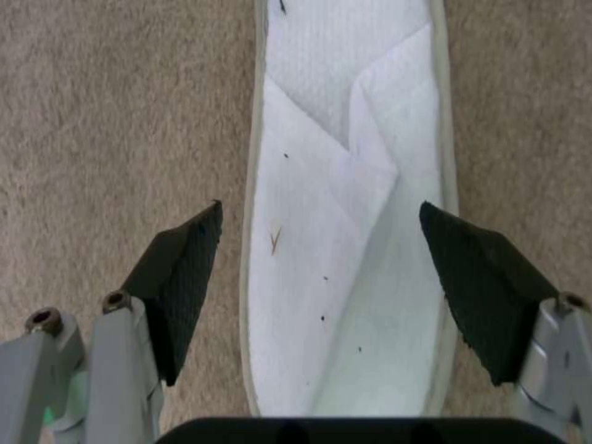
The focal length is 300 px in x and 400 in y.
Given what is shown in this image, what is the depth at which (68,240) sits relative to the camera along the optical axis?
0.201 meters

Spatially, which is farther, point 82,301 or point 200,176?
point 82,301

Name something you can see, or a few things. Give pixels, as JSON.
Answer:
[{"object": "slipper", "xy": [345, 216]}]

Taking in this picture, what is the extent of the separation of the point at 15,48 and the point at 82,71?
6.3 cm

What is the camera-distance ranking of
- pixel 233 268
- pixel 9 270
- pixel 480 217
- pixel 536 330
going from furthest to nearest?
pixel 9 270
pixel 233 268
pixel 480 217
pixel 536 330

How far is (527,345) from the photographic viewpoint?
8.2 cm

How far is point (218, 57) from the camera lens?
0.155m

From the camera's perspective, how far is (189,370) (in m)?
0.178

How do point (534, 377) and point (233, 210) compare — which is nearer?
point (534, 377)

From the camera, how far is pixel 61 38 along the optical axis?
0.187m

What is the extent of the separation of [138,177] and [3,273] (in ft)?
0.490

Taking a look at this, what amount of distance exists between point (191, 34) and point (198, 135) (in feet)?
0.133

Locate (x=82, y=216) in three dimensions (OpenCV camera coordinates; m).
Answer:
(-0.141, -0.003, 0.194)

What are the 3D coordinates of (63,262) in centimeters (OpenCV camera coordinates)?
(-16.2, 2.1, 20.4)

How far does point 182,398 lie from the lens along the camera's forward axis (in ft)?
0.595

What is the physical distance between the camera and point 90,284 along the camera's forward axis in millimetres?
197

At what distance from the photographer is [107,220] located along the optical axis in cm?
18.7

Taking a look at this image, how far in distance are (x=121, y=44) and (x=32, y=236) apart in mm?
129
